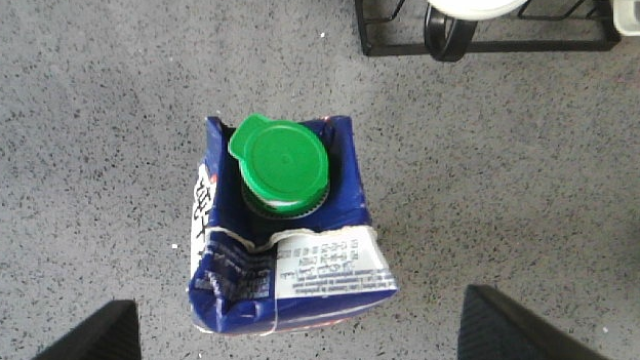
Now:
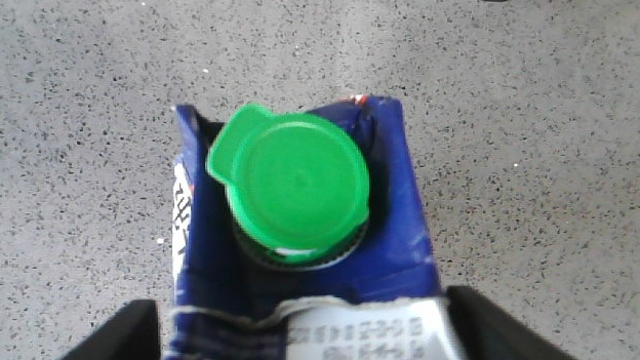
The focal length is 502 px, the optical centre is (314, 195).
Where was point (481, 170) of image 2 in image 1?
[444, 198]
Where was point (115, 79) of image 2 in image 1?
[145, 116]
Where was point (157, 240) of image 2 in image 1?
[172, 245]
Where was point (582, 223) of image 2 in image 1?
[530, 244]
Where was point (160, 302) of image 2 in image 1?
[171, 296]
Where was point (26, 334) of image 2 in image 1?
[59, 319]
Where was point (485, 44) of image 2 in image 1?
[448, 96]
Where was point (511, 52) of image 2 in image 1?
[470, 103]
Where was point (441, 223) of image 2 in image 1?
[410, 239]
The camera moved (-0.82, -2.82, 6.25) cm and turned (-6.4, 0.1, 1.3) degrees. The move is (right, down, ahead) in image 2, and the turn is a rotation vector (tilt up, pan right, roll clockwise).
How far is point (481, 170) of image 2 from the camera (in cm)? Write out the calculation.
In image 1: (444, 198)
Lens distortion: small
Without the rotation = (444, 198) rotated by (6.4, -0.1, -1.3) degrees = (443, 139)
Parallax in x = 443 − 481 = -38 px
Pixels from centre = 443 − 314 = 129 px
Depth = (focal length × move right − pixels from centre × move ahead) / parallax = (502 × (-0.82) − 129 × 6.25) / (-38) = (-411.64 − 806.25) / (-38) = -1217.89 / (-38) = 32.0 cm
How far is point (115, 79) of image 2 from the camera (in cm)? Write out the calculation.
In image 1: (145, 116)
Lens distortion: small
Without the rotation = (145, 116) rotated by (6.4, -0.1, -1.3) degrees = (138, 61)
Parallax in x = 138 − 115 = 23 px
Pixels from centre = 138 − 314 = -176 px
Depth = (focal length × move right − pixels from centre × move ahead) / parallax = (502 × (-0.82) − (-176) × 6.25) / 23 = (-411.64 − (-1100)) / 23 = 688.36 / 23 = 29.9 cm
